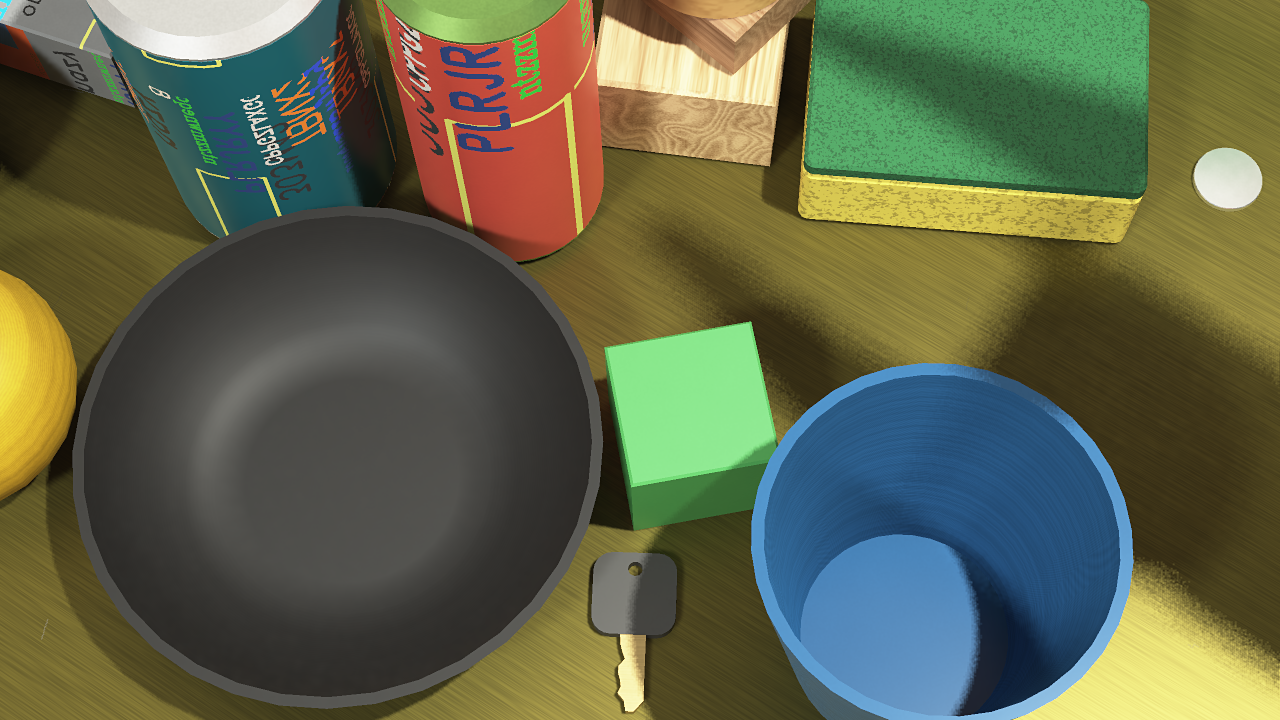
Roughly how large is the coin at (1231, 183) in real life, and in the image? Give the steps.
Actual span ~ 2.0 cm
Endpoints: (1203, 155), (1251, 203)
Span in pixels = sqrt((1251 - 1203)**2 + (203 - 155)**2) = 68 px
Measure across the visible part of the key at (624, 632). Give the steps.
Actual span ~ 1.9 cm
Endpoints: (598, 631), (667, 634)
Span in pixels = sqrt((667 - 598)**2 + (634 - 631)**2) = 69 px
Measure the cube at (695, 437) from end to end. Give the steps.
Actual span ~ 5.3 cm
Endpoints: (677, 334), (710, 516)
Span in pixels = sqrt((710 - 677)**2 + (516 - 334)**2) = 185 px
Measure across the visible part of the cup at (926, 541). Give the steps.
Actual span ~ 8.8 cm
Endpoints: (751, 541), (1131, 541)
Span in pixels = 1131 - 751 = 380 px
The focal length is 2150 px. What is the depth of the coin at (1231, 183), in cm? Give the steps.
Distance from the camera = focal length * actual span / span in pixels = 2150 * 2.0 / 68 = 63.2 cm
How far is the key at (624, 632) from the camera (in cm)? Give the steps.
Distance from the camera = focal length * actual span / span in pixels = 2150 * 1.9 / 69 = 59.2 cm
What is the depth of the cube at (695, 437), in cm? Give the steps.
Distance from the camera = focal length * actual span / span in pixels = 2150 * 5.3 / 185 = 61.6 cm
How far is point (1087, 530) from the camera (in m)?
0.519
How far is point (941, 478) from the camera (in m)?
0.560
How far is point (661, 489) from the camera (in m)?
0.567
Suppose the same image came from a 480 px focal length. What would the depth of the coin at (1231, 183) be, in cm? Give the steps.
Distance from the camera = focal length * actual span / span in pixels = 480 * 2.0 / 68 = 14.1 cm
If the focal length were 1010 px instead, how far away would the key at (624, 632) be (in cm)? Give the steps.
Distance from the camera = focal length * actual span / span in pixels = 1010 * 1.9 / 69 = 27.8 cm
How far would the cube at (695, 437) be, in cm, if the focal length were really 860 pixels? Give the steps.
Distance from the camera = focal length * actual span / span in pixels = 860 * 5.3 / 185 = 24.6 cm
